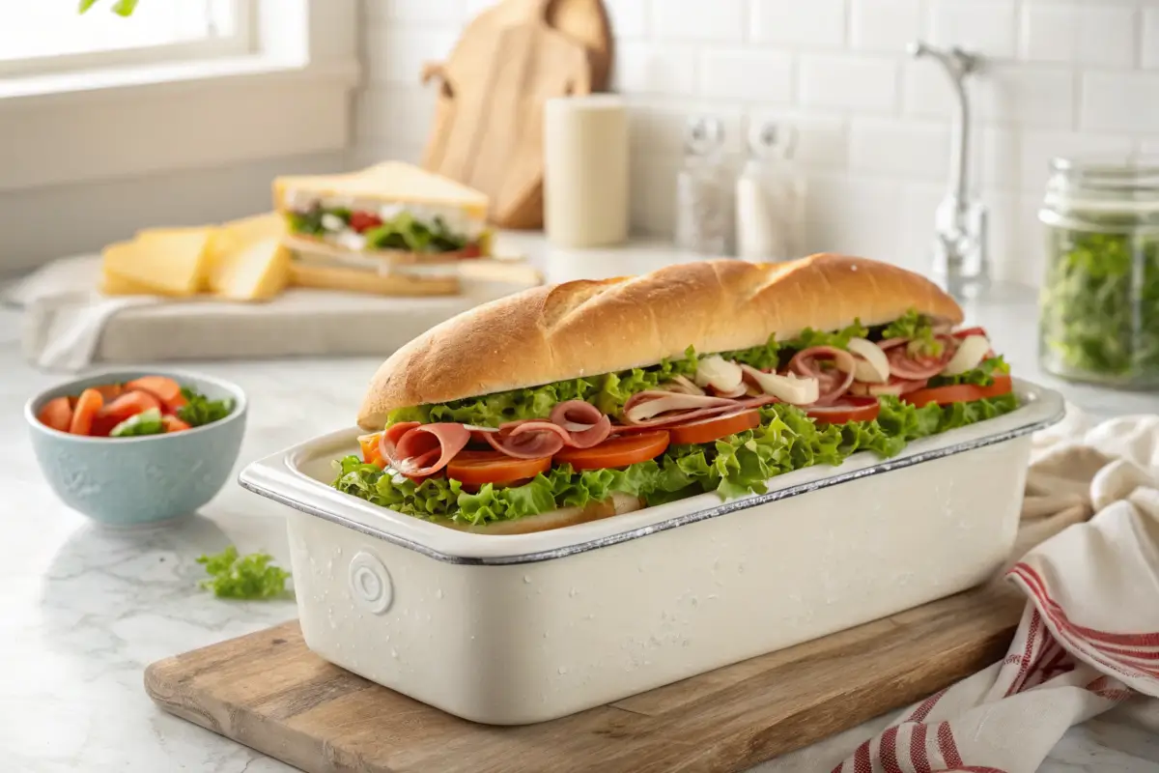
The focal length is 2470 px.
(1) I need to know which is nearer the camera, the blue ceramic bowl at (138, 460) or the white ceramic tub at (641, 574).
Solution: the white ceramic tub
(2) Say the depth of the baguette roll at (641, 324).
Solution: 112.6 cm
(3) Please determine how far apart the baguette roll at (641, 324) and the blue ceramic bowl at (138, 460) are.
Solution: 29.7 cm
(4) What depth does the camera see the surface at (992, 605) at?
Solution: 117.7 cm
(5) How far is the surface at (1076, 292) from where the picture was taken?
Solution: 148.8 cm
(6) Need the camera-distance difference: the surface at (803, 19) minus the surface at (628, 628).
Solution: 73.8 cm
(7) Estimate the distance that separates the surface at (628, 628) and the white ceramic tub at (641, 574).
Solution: 2.5 cm
